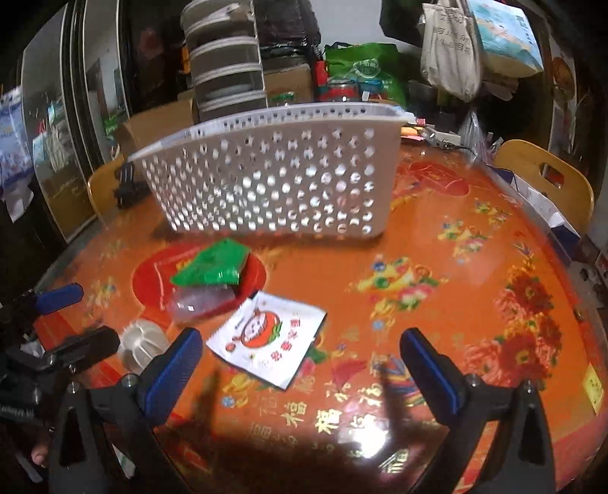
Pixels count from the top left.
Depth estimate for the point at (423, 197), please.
Roughly 0.296 m.

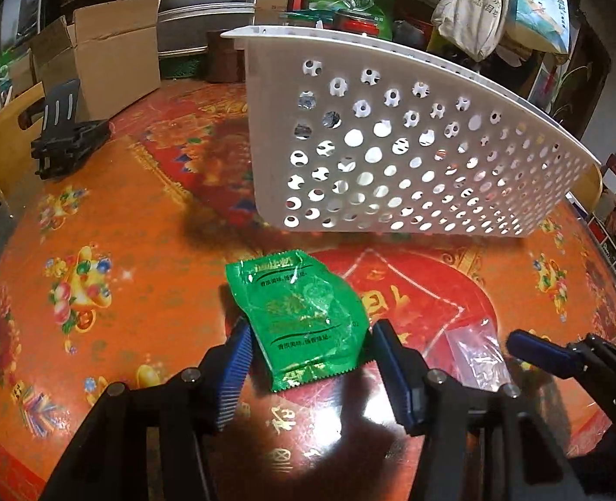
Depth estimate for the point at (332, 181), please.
Roughly 0.143 m.

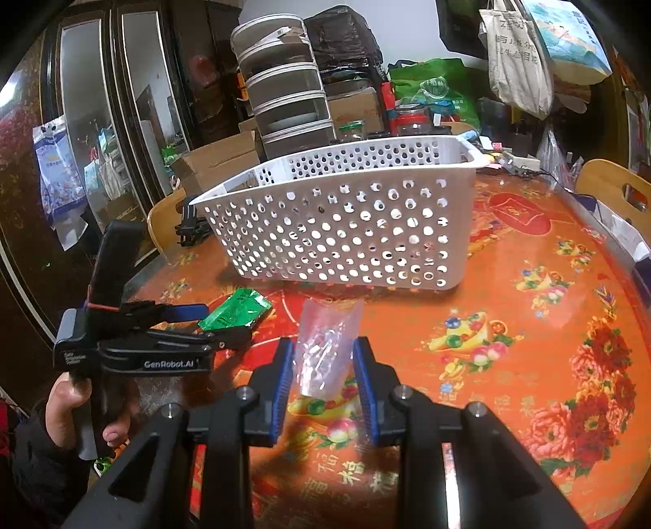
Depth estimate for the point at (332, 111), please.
Roughly 0.936 m.

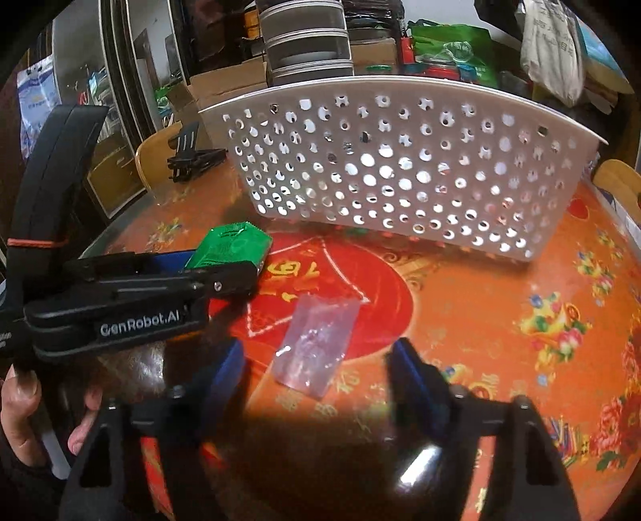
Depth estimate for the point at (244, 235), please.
Roughly 0.167 m.

